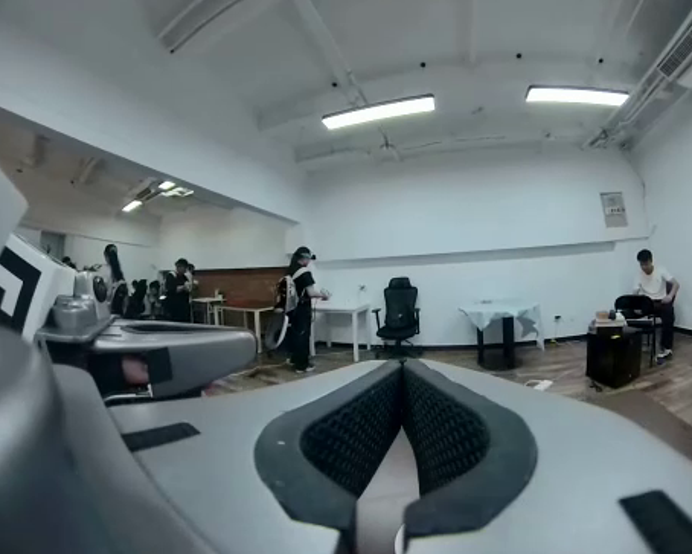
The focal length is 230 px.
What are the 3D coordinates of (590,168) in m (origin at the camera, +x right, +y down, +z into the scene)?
(3.787, -1.640, 2.118)

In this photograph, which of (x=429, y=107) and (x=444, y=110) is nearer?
(x=429, y=107)

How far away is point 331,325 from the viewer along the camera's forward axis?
4.25m

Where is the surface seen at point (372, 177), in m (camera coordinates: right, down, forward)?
(0.424, -1.734, 3.825)

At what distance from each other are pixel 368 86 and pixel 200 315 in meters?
6.06

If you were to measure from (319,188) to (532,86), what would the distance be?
3.77 metres

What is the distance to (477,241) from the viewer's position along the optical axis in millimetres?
3069

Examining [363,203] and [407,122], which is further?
[363,203]

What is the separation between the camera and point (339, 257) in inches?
161.94

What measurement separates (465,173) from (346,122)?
2.07 metres

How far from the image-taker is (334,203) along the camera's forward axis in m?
4.16

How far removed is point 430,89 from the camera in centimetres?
223.9

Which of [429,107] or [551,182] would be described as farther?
[551,182]

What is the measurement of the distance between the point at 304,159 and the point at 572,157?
15.181 ft

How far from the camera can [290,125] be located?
3.10 meters

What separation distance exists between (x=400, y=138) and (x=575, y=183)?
2.96 m

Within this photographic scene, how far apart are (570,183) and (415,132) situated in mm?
2663

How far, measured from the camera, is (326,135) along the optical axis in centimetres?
341.7

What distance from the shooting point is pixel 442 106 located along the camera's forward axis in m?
2.49

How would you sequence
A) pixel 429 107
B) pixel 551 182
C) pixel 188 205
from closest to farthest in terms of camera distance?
pixel 429 107, pixel 551 182, pixel 188 205

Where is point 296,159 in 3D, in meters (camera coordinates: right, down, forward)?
(-0.967, -2.084, 3.948)

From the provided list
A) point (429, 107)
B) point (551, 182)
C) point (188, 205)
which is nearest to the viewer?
point (429, 107)

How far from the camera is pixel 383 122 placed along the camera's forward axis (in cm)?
302.6
